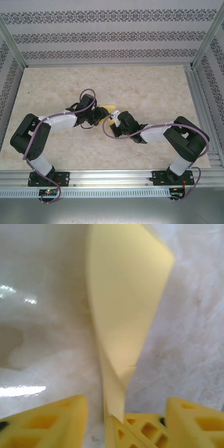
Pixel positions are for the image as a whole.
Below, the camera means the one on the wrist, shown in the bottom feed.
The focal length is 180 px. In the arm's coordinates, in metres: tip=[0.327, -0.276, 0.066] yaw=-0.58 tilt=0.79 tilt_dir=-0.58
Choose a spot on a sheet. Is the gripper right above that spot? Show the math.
Sheet: at (123, 294)
Where the gripper would land: (72, 362)
Gap right in the picture ≈ 0.050 m
Gap up in the picture ≈ 0.039 m
Picture right, in the arm's axes = (cos(yaw), sin(yaw)) = (cos(-0.58), sin(-0.58)) = (0.836, -0.548)
Picture up, in the arm's axes = (-sin(yaw), cos(yaw)) = (0.548, 0.836)
Move = gap right * picture right + gap up * picture up = 0.050 * (0.836, -0.548) + 0.039 * (0.548, 0.836) = (0.063, 0.005) m
Goal = tip + move = (0.327, -0.276) + (0.063, 0.005) = (0.390, -0.271) m
Distance to move = sqrt(0.063^2 + 0.005^2) = 0.063 m
Lined up (within 0.02 m)? 0.063 >= 0.02, so no
